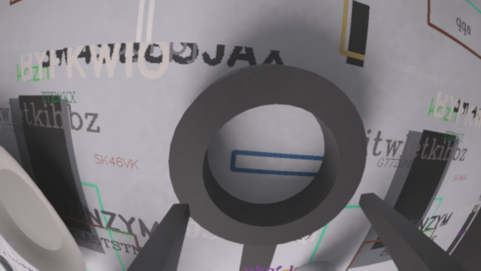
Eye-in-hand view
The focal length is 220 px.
**how far do my fingers have to go to hit the roll of tape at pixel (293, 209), each way
Answer in millimeters. A rough figure will do. Spell it out.**
Right by seventeen millimetres, down by twenty-nine millimetres and forward by thirty-five millimetres.

**how far do my fingers have to go to hit the plate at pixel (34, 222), each way
Answer in millimeters. A rough figure will do. Spell it out.**
Left by two hundred fifty-three millimetres, down by eighty-four millimetres and forward by forty-one millimetres.

**how far do my fingers have to go to hit the spot at pixel (8, 138), each way
Answer in millimeters. A rough figure will do. Spell it out.**
Left by two hundred forty-two millimetres, up by seventeen millimetres and forward by forty-three millimetres.

**how far do my fingers have to go to hit the spot at pixel (36, 125), each way
Answer in millimeters. A rough figure will do. Spell it out.**
Left by one hundred eighty-five millimetres, up by twenty-nine millimetres and forward by forty-three millimetres.

